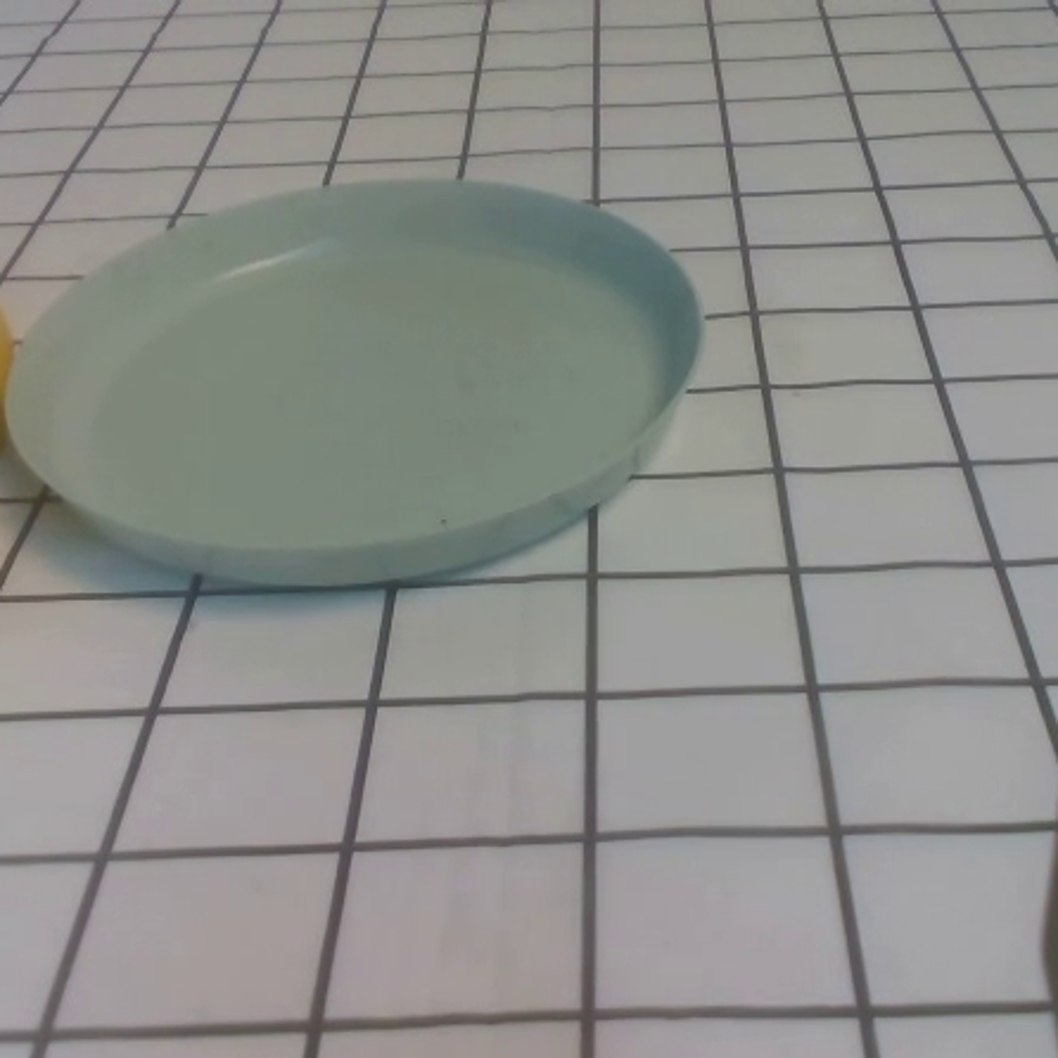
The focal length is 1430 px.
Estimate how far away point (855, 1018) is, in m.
0.263
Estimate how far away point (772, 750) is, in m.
0.314
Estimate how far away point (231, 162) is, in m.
0.565
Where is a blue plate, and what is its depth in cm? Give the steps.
Position in the image: (340, 383)
Opposite edges: (5, 402), (692, 367)
Size in the image = sqrt((692 - 5)**2 + (402 - 367)**2) = 688 px
True size ~ 19.1 cm
Distance from the camera = focal length * true size / size in the image = 1430 * 19.1 / 688 = 39.7 cm
